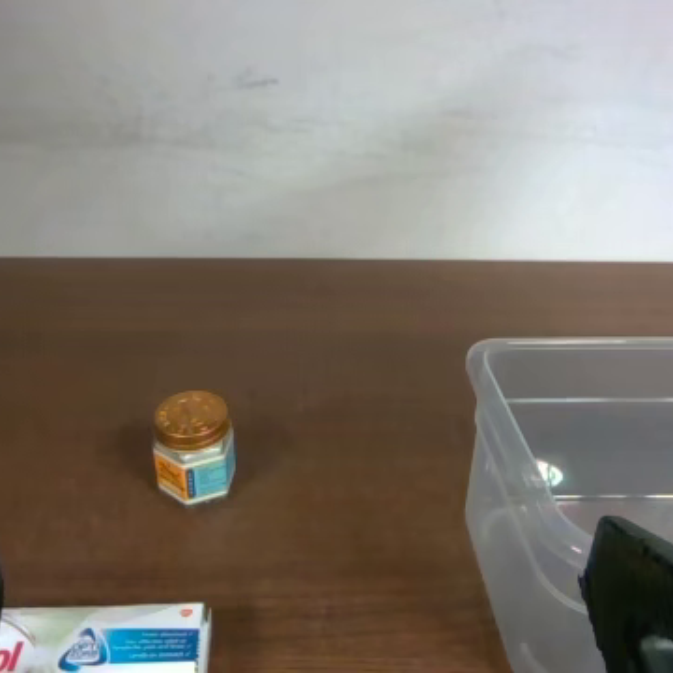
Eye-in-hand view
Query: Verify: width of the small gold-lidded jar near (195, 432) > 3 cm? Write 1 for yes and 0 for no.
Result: 1
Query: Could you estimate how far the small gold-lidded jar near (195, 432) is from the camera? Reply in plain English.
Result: Along the camera's viewing axis, the small gold-lidded jar near (195, 432) is 0.32 m out.
